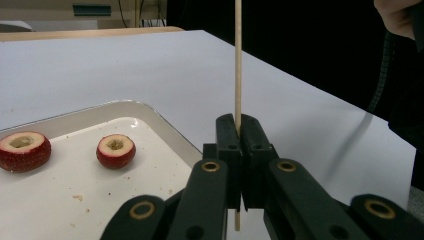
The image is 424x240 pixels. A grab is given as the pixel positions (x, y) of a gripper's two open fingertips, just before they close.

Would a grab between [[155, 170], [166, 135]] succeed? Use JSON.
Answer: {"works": false, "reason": "misses"}

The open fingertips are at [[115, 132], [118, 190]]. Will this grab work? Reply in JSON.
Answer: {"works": true}

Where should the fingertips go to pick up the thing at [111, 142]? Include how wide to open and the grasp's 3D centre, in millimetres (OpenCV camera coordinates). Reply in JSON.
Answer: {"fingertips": [[83, 162], [148, 155]], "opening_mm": 51, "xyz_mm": [-79, 33, 183]}

